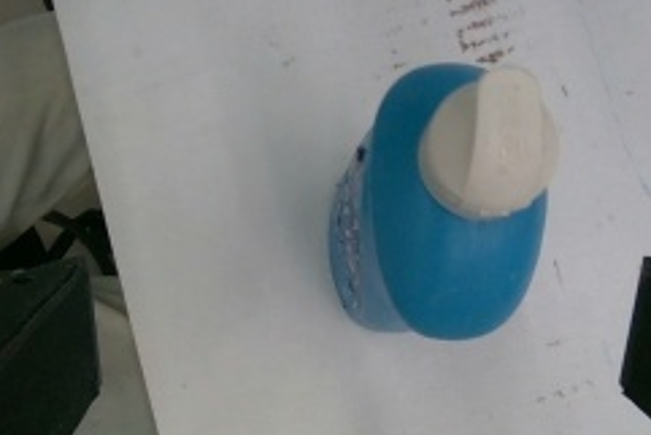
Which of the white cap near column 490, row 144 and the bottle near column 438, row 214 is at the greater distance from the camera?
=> bottle
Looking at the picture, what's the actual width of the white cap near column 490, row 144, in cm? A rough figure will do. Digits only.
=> 3
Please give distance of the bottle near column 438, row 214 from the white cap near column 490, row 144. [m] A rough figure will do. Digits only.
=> 0.03
